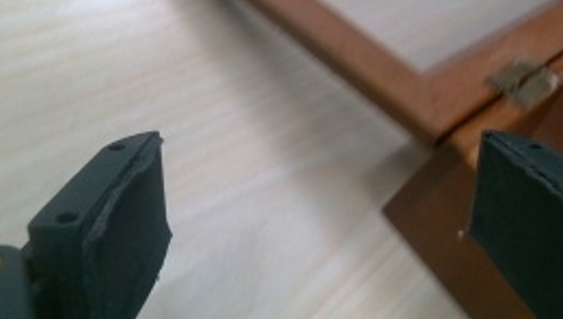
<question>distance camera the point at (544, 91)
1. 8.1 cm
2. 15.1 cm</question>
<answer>2.</answer>
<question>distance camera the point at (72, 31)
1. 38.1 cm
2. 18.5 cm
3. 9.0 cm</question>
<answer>2.</answer>
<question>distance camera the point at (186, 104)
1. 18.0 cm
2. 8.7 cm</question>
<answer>1.</answer>
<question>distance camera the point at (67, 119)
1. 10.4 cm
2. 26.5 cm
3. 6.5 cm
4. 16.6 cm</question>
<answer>4.</answer>
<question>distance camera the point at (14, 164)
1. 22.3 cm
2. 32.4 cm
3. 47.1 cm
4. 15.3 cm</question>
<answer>4.</answer>
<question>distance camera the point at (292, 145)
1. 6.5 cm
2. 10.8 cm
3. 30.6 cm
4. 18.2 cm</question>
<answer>4.</answer>
